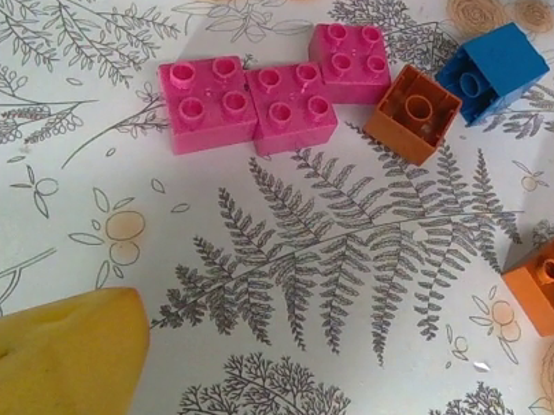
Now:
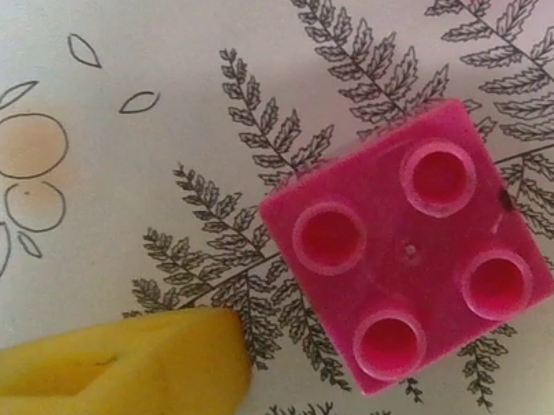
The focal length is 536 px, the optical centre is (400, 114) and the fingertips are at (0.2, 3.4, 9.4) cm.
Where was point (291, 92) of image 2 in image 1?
[248, 205]
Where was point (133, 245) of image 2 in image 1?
[170, 272]
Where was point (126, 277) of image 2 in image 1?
[164, 287]
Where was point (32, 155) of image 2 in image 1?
[126, 229]
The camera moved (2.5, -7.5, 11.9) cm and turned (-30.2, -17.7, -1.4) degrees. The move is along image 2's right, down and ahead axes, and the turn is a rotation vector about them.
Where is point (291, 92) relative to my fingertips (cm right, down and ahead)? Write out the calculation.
Match in image 1: (248, 205)
Lens distortion: small
Without the rotation = (248, 205) rotated by (30.2, 17.7, 1.4) degrees = (419, -89)
Parallax in y = -89 − 92 = -181 px
Pixels from centre = -89 − 114 = -203 px
Depth = (focal length × move down − pixels from centre × move ahead) ÷ parallax = (536 × (-7.5) − (-203) × 11.9) ÷ (-181) = (-4020 − (-2415.7)) ÷ (-181) = -1604.3 ÷ (-181) = 8.9 cm
Right of the camera = (x − centre x) × depth ÷ focal length = (291 − 400) × 8.9 ÷ 536 = -1.8 cm
Down from the camera = (y − centre y) × depth ÷ focal length = (92 − 114) × 8.9 ÷ 536 = -0.4 cm
From the fingertips = (right, down, depth) − fingertips = (-1.8, -0.4, 8.9) − (0.2, 3.4, 9.4) = (-2.0, -3.8, -0.5) cm
Is that point where the fingertips would close? no
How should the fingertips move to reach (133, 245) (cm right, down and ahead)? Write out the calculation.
Match in image 1: (170, 272)
Lens distortion: small
Without the rotation = (170, 272) rotated by (30.2, 17.7, 1.4) degrees = (353, -24)
Parallax in y = -24 − 245 = -269 px
Pixels from centre = -24 − 114 = -138 px
Depth = (focal length × move down − pixels from centre × move ahead) ÷ parallax = (536 × (-7.5) − (-138) × 11.9) ÷ (-269) = (-4020 − (-1642.2)) ÷ (-269) = -2377.8 ÷ (-269) = 8.8 cm
Right of the camera = (x − centre x) × depth ÷ focal length = (133 − 400) × 8.8 ÷ 536 = -4.4 cm
Down from the camera = (y − centre y) × depth ÷ focal length = (245 − 114) × 8.8 ÷ 536 = 2.2 cm
From the fingertips = (right, down, depth) − fingertips = (-4.4, 2.2, 8.8) − (0.2, 3.4, 9.4) = (-4.6, -1.2, -0.6) cm
Is that point where the fingertips would close? maybe
